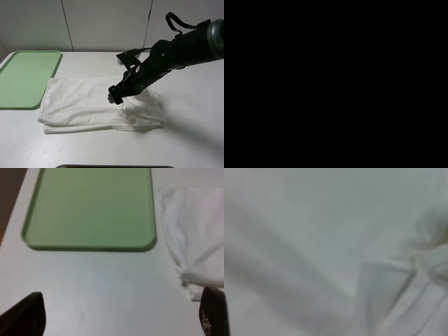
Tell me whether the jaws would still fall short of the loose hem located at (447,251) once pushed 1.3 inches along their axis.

Yep.

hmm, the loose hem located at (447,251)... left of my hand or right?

right

